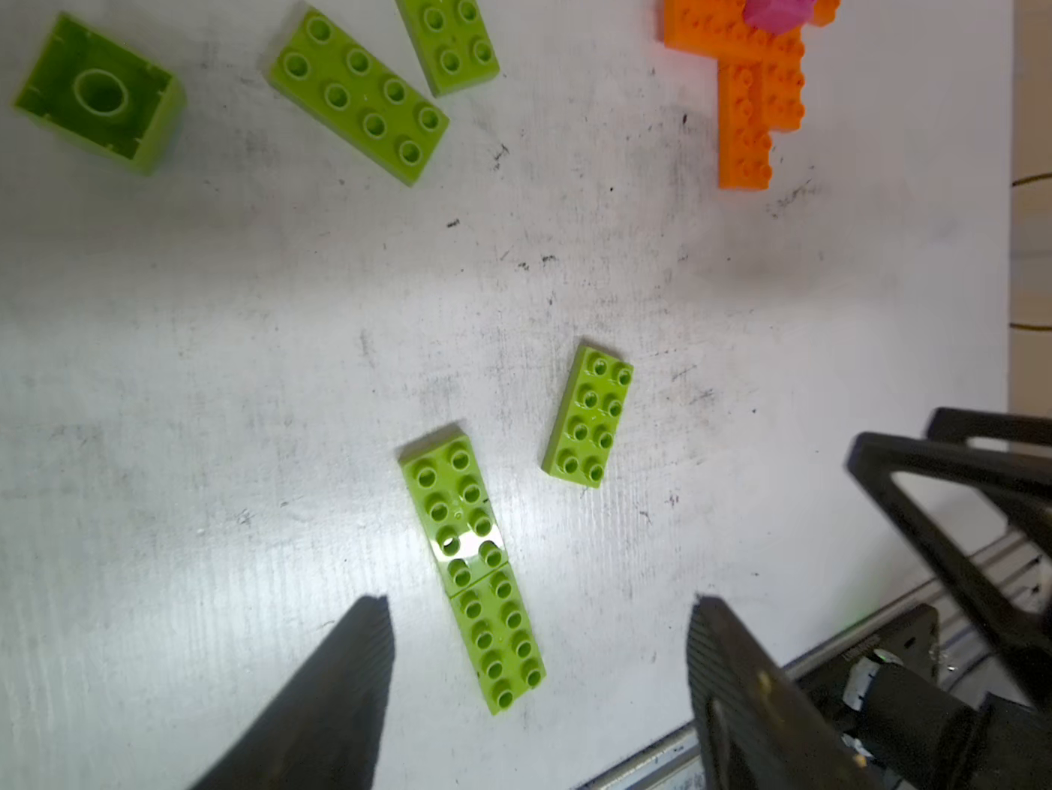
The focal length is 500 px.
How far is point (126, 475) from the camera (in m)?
0.18
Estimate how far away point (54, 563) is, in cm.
17.2
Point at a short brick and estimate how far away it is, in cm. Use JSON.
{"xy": [589, 417], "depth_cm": 25.4}
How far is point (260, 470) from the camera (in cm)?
19.9
